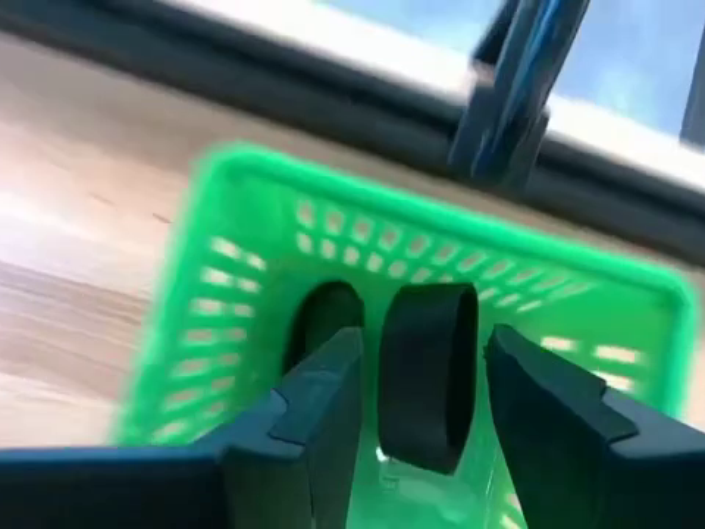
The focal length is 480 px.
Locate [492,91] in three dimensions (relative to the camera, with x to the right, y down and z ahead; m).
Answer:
(0.041, -0.050, 0.136)

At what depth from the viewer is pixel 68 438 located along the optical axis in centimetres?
14.6

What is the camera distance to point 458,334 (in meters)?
0.113

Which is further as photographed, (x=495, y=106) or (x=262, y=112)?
(x=262, y=112)

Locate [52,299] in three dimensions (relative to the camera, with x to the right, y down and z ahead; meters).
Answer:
(-0.090, 0.010, 0.149)

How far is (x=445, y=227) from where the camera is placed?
0.333 ft

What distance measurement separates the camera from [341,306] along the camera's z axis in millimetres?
139

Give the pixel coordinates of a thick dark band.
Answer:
(428, 376)

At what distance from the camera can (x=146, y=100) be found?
15.7 cm

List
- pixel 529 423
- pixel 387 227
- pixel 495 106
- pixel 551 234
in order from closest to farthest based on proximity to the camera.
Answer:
1. pixel 529 423
2. pixel 387 227
3. pixel 495 106
4. pixel 551 234

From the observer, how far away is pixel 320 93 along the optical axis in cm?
14.5

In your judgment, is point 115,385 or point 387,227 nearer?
point 387,227

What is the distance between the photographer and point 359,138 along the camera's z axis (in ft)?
0.511

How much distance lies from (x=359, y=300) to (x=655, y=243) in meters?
0.099

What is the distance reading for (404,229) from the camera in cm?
10.9

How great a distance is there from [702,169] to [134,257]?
186 millimetres

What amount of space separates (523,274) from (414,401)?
42mm

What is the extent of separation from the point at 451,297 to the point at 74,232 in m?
0.117
